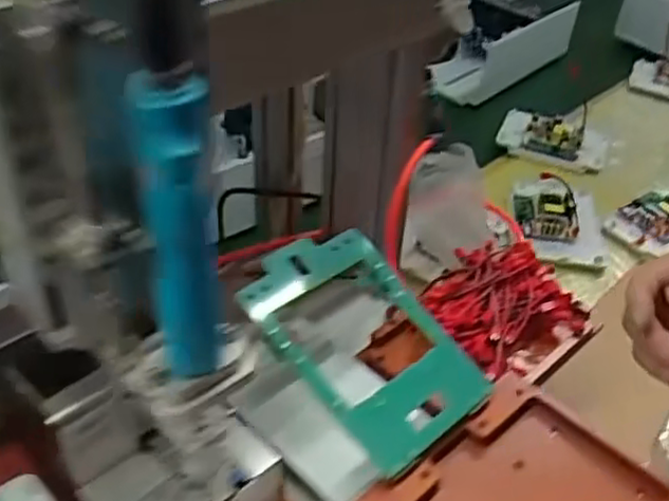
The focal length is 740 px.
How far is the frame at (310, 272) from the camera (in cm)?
60.6
